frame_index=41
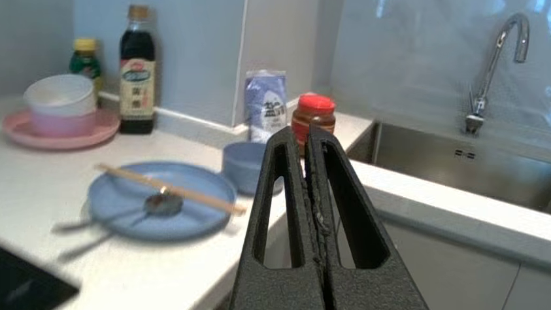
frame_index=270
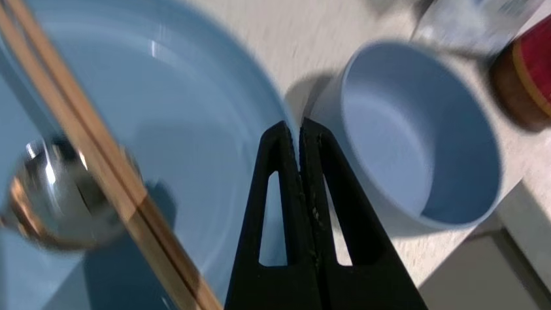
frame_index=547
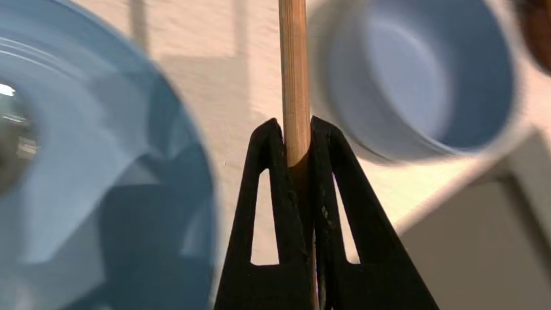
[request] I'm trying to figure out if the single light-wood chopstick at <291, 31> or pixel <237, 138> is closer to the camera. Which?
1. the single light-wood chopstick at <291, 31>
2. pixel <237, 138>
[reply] 1
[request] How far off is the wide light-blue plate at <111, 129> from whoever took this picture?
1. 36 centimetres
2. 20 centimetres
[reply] 2
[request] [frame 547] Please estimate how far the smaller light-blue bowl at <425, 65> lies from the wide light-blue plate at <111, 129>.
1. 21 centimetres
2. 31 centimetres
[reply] 1
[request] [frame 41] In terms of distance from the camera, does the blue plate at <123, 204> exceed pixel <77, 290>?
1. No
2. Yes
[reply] 2
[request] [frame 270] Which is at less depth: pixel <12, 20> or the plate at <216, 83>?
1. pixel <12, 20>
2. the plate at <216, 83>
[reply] 1
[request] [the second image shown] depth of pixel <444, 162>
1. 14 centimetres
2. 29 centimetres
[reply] 2
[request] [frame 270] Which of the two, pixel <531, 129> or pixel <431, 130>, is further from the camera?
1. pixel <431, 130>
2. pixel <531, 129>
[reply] 2
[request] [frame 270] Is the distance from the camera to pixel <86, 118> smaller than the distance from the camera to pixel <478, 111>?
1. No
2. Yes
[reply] 2
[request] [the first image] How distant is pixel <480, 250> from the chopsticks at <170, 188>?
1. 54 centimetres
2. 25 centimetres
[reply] 1
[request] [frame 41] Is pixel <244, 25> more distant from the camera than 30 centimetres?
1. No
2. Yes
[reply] 2
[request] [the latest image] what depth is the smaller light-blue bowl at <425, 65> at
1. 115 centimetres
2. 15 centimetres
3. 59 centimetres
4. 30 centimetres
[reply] 4
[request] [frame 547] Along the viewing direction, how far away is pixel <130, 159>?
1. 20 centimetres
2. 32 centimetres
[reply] 1
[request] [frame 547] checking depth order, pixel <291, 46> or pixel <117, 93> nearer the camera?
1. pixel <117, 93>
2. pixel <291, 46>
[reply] 2
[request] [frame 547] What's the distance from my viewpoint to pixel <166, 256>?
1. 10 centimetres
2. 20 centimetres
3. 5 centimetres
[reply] 2
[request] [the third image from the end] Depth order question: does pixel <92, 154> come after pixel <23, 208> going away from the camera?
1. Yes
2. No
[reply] 1
